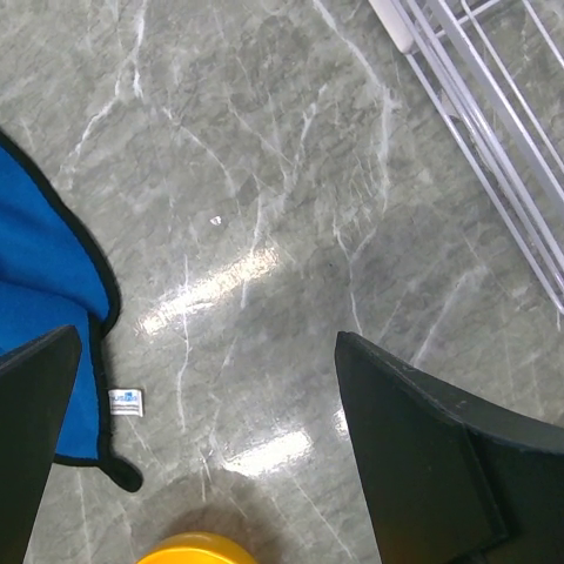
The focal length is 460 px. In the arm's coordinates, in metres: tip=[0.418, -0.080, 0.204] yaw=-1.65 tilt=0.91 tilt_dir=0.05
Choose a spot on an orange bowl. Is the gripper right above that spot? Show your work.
Orange bowl: pixel (190, 546)
Spot straight below the gripper: (258, 313)
Offset right in the picture ≈ -0.036 m
Offset up in the picture ≈ -0.147 m
Picture right, in the arm's axes = (cos(yaw), sin(yaw)) = (cos(-1.65), sin(-1.65)) = (-0.079, -0.997)
Picture up, in the arm's axes = (-sin(yaw), cos(yaw)) = (0.997, -0.079)
Move = offset right · picture right + offset up · picture up = -0.036 · (-0.079, -0.997) + (-0.147) · (0.997, -0.079) = (-0.144, 0.048) m
Goal = tip + move = (0.418, -0.080) + (-0.144, 0.048) = (0.274, -0.032) m
Length of the move = √((-0.144)² + 0.048²) = 0.152 m
Lined up (within 0.02 m)? 0.152 ≥ 0.02, so no
